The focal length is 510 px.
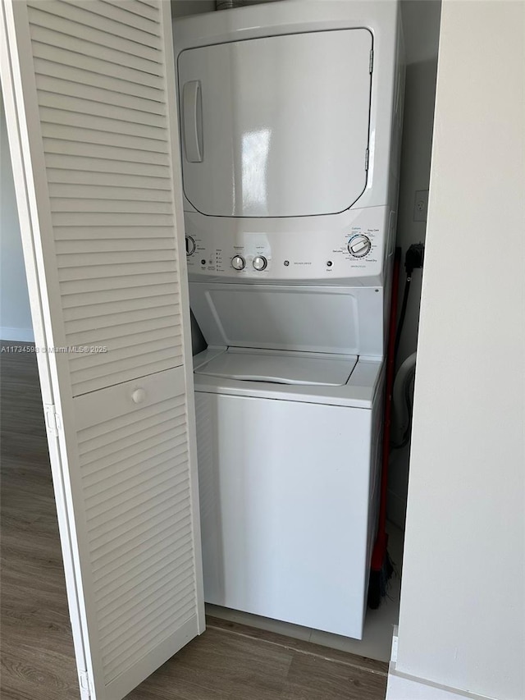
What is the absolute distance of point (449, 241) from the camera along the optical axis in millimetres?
1030

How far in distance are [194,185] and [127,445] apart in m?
0.83

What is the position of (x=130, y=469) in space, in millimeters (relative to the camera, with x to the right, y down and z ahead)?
(-346, 315, 1330)

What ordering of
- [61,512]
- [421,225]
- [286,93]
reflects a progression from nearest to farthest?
[61,512], [286,93], [421,225]

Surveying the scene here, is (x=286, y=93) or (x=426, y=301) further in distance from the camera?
(x=286, y=93)

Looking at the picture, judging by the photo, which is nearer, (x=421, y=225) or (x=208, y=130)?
(x=208, y=130)

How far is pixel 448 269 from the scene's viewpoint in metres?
1.04

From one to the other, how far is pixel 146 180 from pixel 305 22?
63cm

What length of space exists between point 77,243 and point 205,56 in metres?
0.78

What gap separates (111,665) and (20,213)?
117 centimetres

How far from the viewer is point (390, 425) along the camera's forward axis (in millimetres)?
2004

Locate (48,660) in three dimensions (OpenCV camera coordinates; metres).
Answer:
(-0.67, 0.98, 1.60)

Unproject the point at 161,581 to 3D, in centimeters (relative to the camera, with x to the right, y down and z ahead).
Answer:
(-30, 67, 147)

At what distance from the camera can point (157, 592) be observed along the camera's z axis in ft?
4.81

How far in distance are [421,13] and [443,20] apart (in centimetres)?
108

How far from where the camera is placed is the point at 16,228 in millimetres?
4234

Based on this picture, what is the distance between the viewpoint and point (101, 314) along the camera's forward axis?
1197 millimetres

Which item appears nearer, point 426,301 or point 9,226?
point 426,301

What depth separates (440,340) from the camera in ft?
3.53

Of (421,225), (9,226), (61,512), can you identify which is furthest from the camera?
(9,226)

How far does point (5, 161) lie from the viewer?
382 centimetres

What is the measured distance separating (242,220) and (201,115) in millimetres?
340

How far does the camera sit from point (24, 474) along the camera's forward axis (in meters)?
2.71
